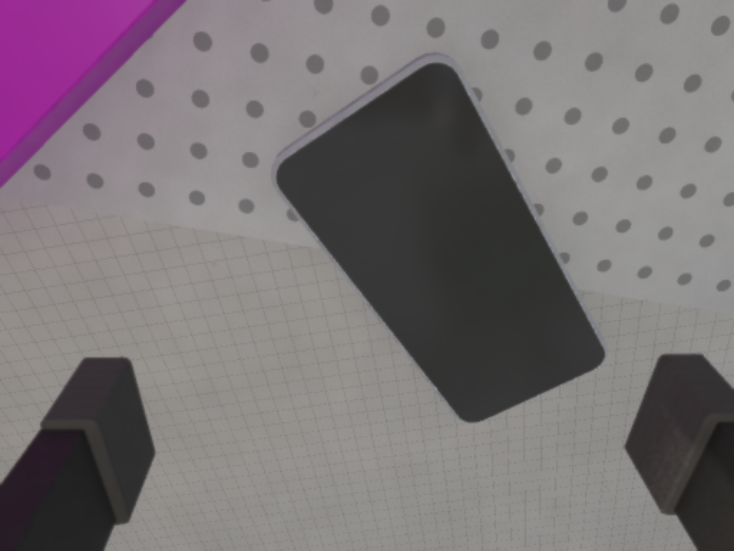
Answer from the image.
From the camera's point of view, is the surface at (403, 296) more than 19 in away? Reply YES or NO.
NO

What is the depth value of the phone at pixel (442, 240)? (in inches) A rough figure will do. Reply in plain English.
Close to 8 in.

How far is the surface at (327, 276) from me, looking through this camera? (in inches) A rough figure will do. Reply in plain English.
I'd estimate 9 in.

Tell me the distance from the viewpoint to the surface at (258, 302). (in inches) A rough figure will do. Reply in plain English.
Somewhere near 9 in.

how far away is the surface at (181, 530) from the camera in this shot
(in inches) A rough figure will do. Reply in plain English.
Roughly 12 in.

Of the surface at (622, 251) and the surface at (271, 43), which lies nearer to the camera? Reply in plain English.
The surface at (271, 43) is the nearer one.

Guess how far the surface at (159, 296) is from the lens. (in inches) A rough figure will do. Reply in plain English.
I'd estimate 9 in.

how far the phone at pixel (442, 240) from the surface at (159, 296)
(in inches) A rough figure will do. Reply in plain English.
About 5 in apart.

